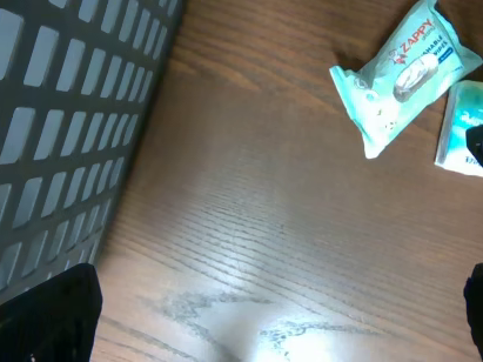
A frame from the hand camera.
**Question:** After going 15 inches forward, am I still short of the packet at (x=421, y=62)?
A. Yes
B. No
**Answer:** B

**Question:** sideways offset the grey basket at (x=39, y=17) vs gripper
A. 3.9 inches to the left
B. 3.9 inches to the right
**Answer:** A

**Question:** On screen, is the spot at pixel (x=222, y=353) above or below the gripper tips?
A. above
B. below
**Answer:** B

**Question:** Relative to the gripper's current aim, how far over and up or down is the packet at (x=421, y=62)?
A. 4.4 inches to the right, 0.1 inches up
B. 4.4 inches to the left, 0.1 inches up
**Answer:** A

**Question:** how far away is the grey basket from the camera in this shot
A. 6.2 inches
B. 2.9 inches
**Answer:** A

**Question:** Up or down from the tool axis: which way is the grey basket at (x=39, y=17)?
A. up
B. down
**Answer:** A

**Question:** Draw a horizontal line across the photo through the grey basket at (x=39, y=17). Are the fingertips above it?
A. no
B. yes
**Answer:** A

